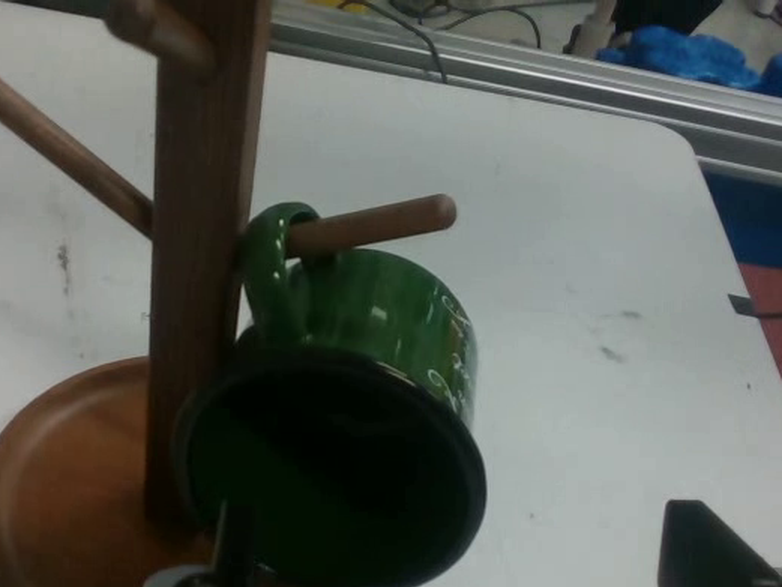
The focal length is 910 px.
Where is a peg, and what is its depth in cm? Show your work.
Position in the image: (368, 225)
Opposite edges: (288, 243), (456, 209)
Span in pixels = √((456 - 288)² + (243 - 209)²) = 171 px
Physical span ≈ 4.8 cm
Distance from the camera = focal length × physical span / span in pixels = 910 × 4.8 / 171 = 25.5 cm
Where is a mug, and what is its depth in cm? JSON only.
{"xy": [339, 449], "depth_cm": 30.6}
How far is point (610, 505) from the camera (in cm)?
40.1
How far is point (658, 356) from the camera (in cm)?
48.1
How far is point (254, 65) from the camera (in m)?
0.22
